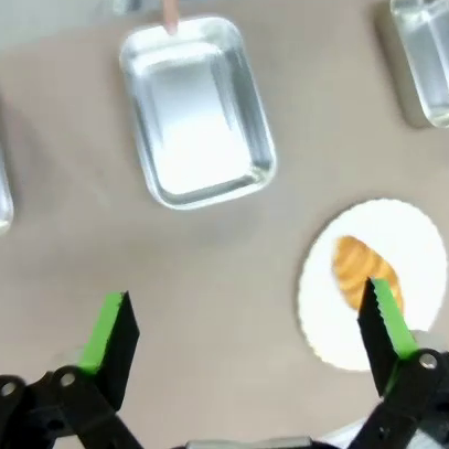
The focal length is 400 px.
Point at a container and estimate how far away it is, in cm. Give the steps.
Position in the image: (195, 113)
Endpoints: (178, 28), (218, 201)
Apparent size = √((218 − 178)² + (201 − 28)²) = 178 px
True size ≈ 19.5 cm
Distance = focal length × true size ÷ apparent size = 400 × 19.5 ÷ 178 = 43.8 cm
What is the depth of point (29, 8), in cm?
113.0
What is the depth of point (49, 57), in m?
0.406
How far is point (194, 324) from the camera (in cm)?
44.2
